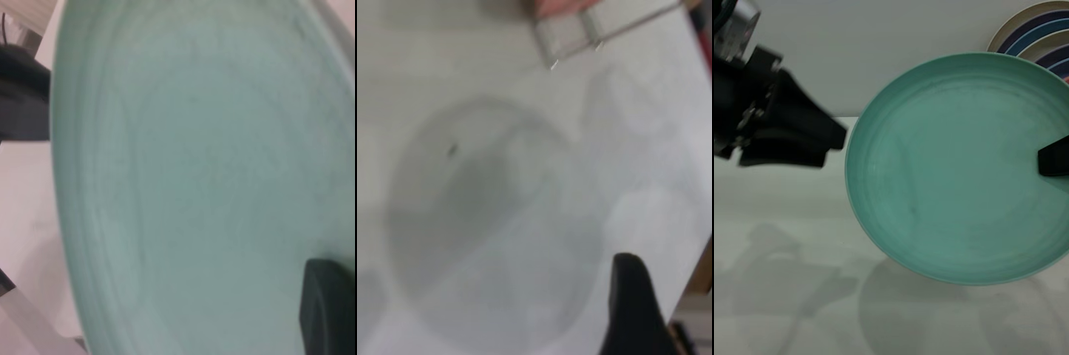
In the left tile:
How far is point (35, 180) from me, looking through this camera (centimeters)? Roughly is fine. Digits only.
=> 71
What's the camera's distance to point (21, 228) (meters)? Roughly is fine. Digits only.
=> 0.69
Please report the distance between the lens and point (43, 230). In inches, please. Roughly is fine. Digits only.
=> 25
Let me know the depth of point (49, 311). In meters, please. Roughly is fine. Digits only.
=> 0.57
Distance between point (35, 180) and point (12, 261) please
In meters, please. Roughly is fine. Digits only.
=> 0.13
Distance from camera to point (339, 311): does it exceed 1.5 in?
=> yes
